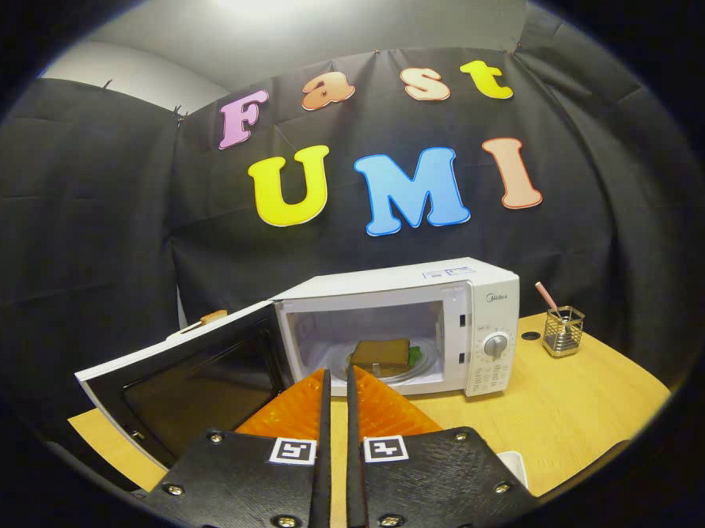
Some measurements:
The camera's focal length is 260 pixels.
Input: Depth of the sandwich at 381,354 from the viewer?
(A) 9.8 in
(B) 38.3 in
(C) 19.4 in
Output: (C)
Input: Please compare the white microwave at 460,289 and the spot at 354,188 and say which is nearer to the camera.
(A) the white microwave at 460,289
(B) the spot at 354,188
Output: (A)
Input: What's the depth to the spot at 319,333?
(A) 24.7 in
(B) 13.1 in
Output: (A)
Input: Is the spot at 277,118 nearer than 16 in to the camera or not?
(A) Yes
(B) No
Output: (B)
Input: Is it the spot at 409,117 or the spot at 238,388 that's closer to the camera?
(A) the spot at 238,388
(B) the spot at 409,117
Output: (A)
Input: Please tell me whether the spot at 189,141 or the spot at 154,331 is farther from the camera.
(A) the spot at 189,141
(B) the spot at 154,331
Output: (A)
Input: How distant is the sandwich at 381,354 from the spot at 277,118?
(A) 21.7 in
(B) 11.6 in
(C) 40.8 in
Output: (C)
